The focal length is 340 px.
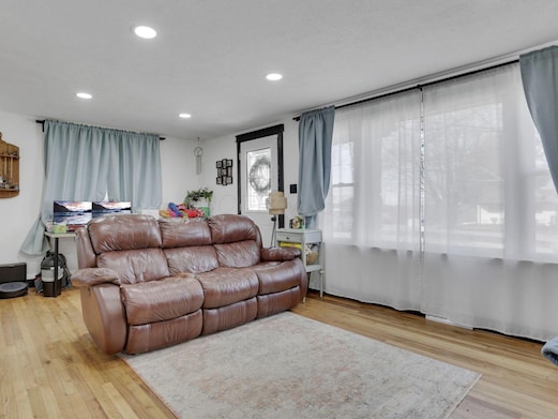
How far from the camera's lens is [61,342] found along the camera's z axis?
9.12ft

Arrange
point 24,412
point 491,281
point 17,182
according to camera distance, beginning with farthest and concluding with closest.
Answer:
point 17,182 > point 491,281 > point 24,412

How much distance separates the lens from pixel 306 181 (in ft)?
14.2

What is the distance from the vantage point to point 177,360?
2480 mm

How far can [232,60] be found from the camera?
281 cm

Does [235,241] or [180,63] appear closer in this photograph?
[180,63]

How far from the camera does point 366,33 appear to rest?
7.92 ft

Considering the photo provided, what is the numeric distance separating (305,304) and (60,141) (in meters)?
3.98

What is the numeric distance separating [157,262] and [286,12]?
8.05ft

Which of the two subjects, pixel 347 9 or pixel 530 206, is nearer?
pixel 347 9

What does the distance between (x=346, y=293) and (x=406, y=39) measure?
278 cm

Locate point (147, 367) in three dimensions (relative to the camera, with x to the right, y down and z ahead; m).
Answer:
(-0.92, 1.10, 2.38)

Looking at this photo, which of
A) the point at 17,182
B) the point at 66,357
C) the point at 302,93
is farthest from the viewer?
the point at 17,182

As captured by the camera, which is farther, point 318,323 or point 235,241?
point 235,241

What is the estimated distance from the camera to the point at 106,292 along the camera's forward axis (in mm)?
2474

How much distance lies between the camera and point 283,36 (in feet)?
7.99

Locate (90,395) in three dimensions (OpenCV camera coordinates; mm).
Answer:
(-1115, 1099, 1997)

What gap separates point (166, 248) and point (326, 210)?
194 cm

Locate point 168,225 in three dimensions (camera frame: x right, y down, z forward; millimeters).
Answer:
(-1170, 168, 3572)

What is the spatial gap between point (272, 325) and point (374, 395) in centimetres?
131

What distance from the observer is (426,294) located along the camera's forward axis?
135 inches

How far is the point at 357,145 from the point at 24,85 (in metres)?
3.51

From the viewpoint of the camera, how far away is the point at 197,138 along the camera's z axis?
6120mm
